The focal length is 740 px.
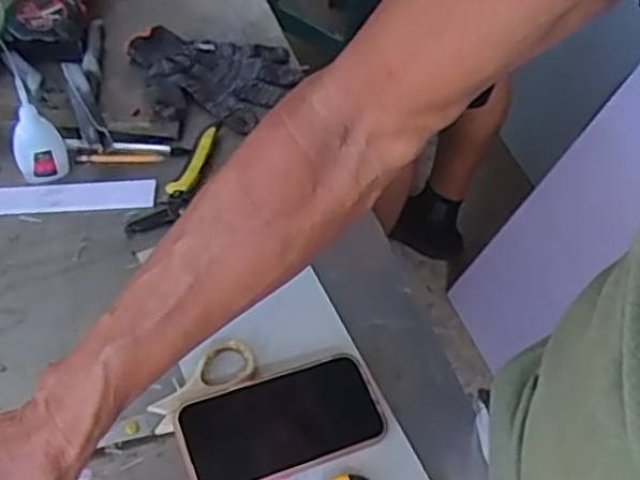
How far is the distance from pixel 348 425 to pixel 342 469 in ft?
0.106

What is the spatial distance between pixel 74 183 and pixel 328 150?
1.227 ft

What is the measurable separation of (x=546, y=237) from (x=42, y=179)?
1010 millimetres

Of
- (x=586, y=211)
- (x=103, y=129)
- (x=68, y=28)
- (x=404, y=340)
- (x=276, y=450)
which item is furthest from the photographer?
(x=586, y=211)

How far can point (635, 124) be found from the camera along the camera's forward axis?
4.242 ft

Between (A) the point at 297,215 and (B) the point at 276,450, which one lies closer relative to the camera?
(A) the point at 297,215

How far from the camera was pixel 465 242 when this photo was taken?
1.650m

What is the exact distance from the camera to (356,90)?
38.8 cm

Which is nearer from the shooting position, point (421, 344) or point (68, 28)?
point (421, 344)

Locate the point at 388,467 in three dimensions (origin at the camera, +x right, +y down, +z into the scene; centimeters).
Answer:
(5.0, 16.8, 54.1)

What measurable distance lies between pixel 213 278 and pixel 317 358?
0.206 meters

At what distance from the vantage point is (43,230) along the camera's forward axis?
66.1 centimetres

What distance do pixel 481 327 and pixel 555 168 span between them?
0.360 m

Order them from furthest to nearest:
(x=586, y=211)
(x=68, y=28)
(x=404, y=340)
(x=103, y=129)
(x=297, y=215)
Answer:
(x=586, y=211) > (x=68, y=28) > (x=103, y=129) > (x=404, y=340) > (x=297, y=215)

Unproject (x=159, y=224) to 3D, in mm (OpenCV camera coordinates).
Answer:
(-147, -14, 673)

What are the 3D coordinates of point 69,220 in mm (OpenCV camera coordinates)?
(-229, -18, 669)

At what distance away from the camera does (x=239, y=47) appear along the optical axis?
844mm

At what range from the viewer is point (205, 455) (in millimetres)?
519

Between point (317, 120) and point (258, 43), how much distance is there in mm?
489

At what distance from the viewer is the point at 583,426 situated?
13.32 inches

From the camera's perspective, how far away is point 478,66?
1.080 feet

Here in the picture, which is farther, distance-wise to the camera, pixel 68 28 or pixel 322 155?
pixel 68 28

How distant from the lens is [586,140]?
1317 millimetres
